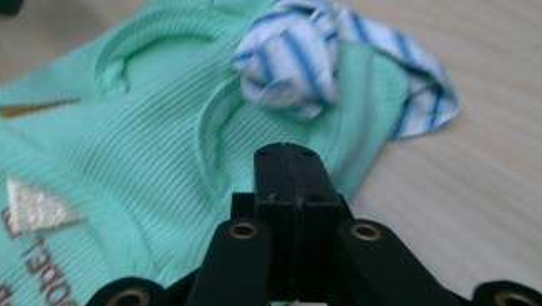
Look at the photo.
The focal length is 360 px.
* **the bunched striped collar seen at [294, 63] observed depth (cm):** 12
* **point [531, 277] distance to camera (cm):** 13
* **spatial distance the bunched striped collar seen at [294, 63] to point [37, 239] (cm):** 12
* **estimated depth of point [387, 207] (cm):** 15
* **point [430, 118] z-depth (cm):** 16
